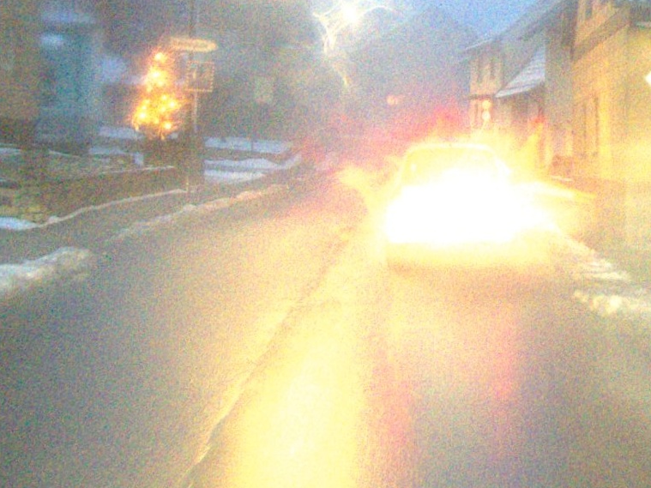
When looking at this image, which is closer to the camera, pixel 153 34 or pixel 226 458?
pixel 226 458

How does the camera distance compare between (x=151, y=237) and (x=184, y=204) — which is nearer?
(x=151, y=237)

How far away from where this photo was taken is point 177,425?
764cm

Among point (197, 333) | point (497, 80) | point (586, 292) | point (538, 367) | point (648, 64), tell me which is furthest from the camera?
point (497, 80)

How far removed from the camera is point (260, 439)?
23.5 feet

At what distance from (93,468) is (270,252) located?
37.0 feet

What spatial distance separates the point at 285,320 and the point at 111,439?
443 cm

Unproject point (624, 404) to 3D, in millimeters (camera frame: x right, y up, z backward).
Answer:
(1717, -883, -7905)

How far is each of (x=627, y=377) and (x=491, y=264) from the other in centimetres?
717

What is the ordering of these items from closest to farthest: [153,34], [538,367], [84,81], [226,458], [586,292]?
1. [226,458]
2. [538,367]
3. [586,292]
4. [153,34]
5. [84,81]

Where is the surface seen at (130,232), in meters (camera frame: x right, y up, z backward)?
(-2.98, 0.18, -21.99)

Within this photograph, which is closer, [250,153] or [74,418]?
[74,418]

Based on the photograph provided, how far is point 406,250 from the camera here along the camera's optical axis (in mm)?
16054

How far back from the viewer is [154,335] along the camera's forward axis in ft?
36.4

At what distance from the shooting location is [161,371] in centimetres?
926

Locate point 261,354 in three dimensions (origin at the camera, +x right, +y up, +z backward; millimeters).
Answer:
(-445, -742, -10016)

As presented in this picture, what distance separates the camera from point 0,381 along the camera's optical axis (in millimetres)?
8986

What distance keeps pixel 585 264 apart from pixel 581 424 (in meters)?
8.30

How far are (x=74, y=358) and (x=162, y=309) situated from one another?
2.67 m

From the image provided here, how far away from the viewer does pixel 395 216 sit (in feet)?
52.6

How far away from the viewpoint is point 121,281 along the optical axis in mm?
15478

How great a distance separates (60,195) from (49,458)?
1782 cm

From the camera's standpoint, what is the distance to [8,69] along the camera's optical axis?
109 feet
